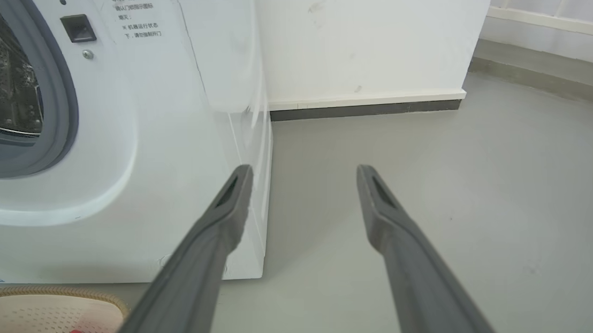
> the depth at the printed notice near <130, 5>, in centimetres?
Somewhere near 19.8 centimeters.
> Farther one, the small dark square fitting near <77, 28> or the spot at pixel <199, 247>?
I'd go with the small dark square fitting near <77, 28>.
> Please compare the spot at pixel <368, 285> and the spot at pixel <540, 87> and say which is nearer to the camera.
Closer: the spot at pixel <368, 285>
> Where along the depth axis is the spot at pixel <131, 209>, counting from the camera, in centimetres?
I'd estimate 36.6 centimeters.
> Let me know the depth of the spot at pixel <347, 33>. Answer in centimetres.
About 77.7 centimeters.
